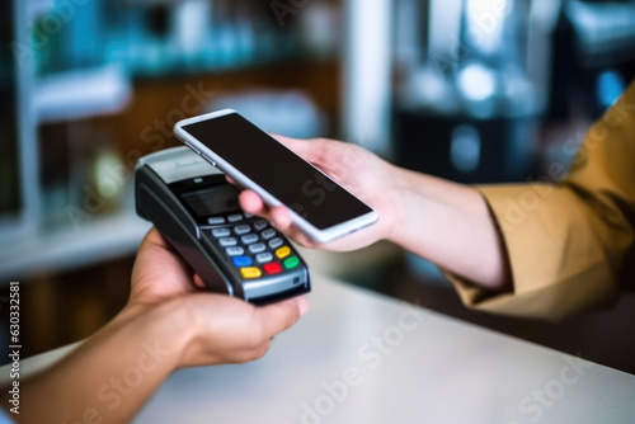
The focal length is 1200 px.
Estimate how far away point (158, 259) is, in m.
0.851
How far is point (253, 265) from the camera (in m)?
0.824
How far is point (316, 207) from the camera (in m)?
0.845
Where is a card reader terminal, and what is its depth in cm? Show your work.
Position in the image: (216, 229)
Opposite edges: (139, 160), (292, 296)
Apparent size = √((292 - 139)² + (296 - 160)²) = 205 px
Physical size ≈ 14.5 cm
Distance = focal length × physical size / apparent size = 1200 × 14.5 / 205 = 84.9 cm
